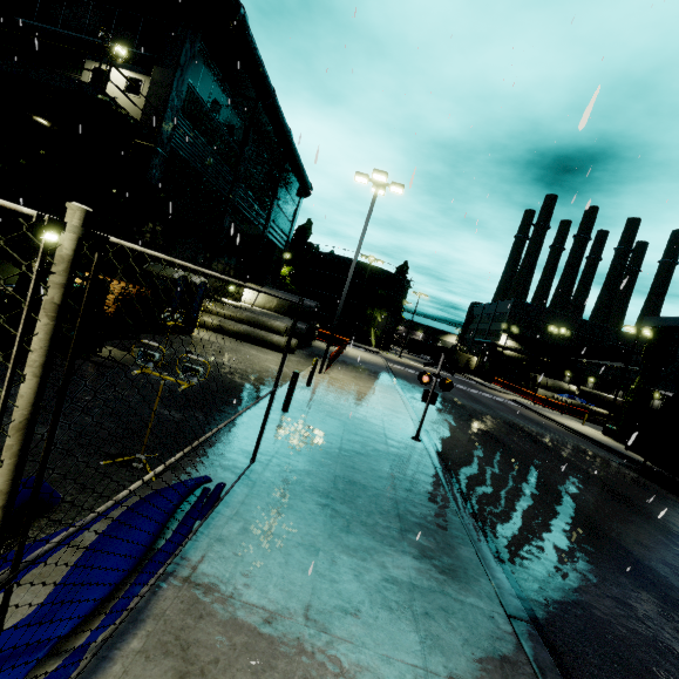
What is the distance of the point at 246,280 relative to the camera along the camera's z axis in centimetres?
3110

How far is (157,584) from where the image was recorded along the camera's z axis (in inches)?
143

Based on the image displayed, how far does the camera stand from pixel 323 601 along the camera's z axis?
408 centimetres

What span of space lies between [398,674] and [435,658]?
0.55 metres

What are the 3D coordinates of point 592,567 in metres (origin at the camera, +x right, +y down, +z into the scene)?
(5.07, 4.56, 7.58)

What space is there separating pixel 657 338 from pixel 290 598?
37.5 metres

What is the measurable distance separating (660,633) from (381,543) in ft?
15.7

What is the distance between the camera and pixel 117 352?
1175 cm

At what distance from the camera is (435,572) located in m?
5.25

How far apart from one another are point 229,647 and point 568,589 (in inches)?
238

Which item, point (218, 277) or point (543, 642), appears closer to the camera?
point (218, 277)

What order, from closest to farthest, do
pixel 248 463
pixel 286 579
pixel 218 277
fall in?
pixel 218 277, pixel 286 579, pixel 248 463

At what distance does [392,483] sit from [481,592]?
2.90m

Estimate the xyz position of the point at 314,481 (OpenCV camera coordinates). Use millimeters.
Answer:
(-450, 2597, 6857)

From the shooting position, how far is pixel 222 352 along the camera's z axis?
1715cm

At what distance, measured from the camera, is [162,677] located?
283 cm

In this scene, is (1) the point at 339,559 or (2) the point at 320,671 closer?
(2) the point at 320,671

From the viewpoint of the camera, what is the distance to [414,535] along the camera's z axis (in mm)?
6072

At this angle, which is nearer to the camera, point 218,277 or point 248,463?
point 218,277

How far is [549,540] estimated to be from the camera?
8.22 meters

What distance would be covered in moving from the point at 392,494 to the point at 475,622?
9.59 ft

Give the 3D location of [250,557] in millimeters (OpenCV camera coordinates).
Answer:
(-1042, 2554, 4385)

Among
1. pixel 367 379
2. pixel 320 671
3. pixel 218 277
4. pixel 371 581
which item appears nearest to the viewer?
pixel 218 277
